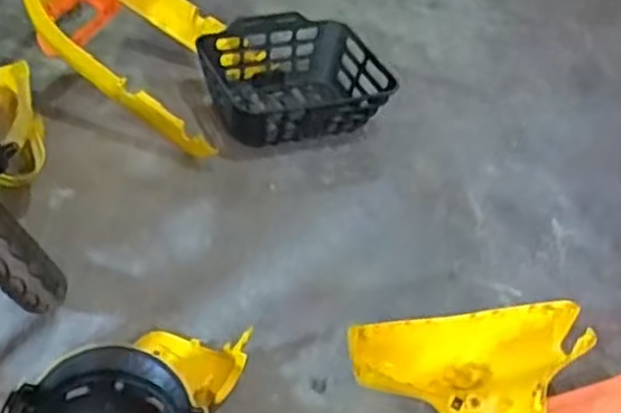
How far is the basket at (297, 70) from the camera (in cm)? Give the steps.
Edges: (204, 80), (397, 80)
True size ≈ 36.2 cm
Size in the image = 397 − 204 = 193 px
Focal length ≈ 790 px
Depth = focal length × true size / size in the image = 790 × 36.2 / 193 = 148.2 cm
